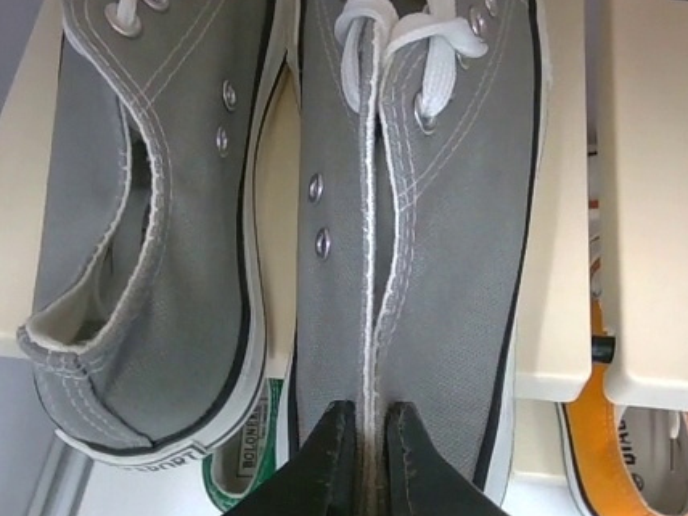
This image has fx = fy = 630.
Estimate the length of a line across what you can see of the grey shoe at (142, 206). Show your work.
True size ≈ 6.1 cm
Edges: (49, 201), (253, 213)
Size in the image = √((253 - 49)² + (213 - 201)²) = 204 px
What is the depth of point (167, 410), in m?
0.155
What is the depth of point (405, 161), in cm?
14.7
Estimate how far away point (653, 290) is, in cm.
20.0
